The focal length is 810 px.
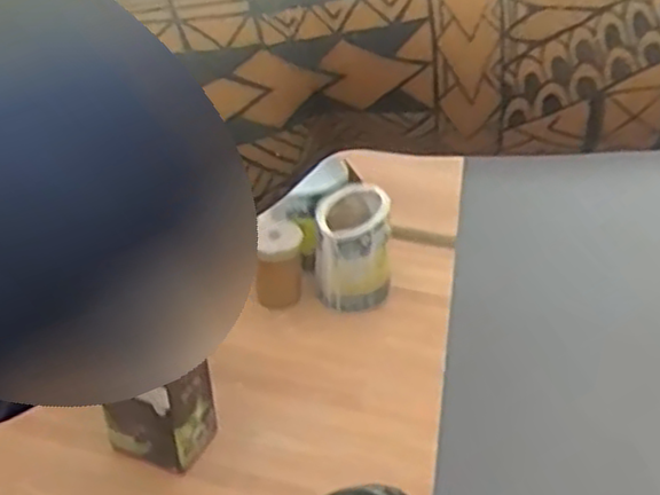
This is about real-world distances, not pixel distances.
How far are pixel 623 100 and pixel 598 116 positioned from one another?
0.43 inches

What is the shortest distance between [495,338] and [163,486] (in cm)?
98.8

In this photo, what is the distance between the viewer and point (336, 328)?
160.9 cm

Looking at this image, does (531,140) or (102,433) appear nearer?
(531,140)

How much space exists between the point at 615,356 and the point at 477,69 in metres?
0.23

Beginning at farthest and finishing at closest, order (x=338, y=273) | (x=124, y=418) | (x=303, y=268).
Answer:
1. (x=303, y=268)
2. (x=338, y=273)
3. (x=124, y=418)

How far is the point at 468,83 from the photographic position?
263 mm

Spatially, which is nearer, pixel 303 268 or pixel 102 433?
pixel 102 433

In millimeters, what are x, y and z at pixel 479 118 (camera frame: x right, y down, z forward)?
(51, -44, 273)

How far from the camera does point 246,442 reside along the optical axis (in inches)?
55.02

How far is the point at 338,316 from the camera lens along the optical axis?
63.76 inches

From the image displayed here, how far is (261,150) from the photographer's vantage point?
266 mm

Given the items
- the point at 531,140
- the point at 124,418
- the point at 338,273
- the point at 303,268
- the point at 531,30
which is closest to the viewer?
the point at 531,30

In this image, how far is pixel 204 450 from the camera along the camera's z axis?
1.35 m

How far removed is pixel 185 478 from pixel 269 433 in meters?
0.17

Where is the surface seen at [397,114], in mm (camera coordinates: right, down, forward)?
(23, -46, 277)

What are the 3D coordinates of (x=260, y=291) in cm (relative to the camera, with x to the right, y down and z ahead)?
(-13.7, 8.7, 160.4)

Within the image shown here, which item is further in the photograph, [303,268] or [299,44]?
[303,268]

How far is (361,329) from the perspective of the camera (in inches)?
63.54

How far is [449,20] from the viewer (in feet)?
0.85

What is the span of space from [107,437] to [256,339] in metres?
0.33

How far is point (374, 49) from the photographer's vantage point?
0.863 ft

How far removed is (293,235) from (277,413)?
0.35 meters
